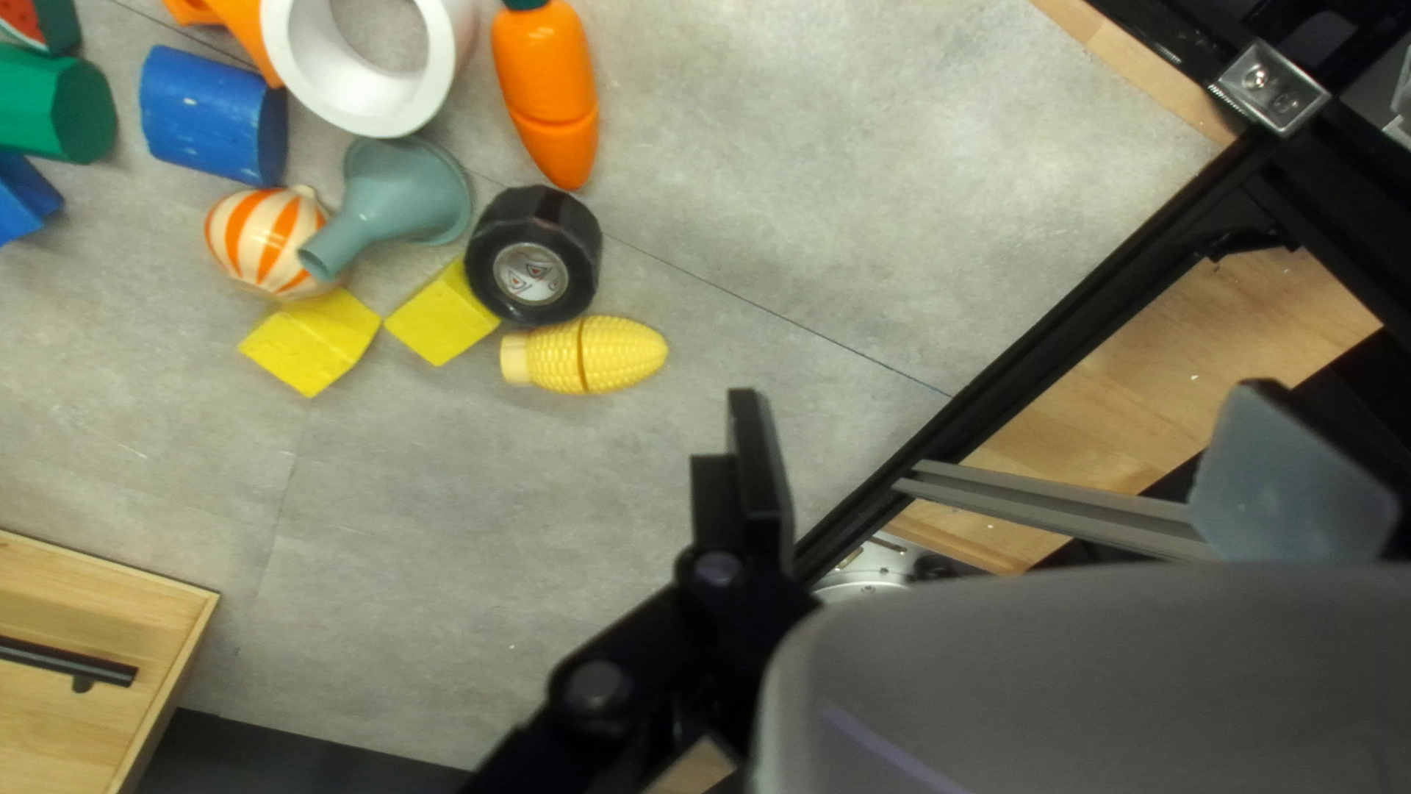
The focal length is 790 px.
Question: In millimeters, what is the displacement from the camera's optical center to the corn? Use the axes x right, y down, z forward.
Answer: (-52, -21, 362)

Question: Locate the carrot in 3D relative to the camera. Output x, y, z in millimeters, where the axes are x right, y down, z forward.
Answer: (-53, -110, 280)

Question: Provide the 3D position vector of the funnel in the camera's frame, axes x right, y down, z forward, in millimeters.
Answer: (-124, -83, 320)

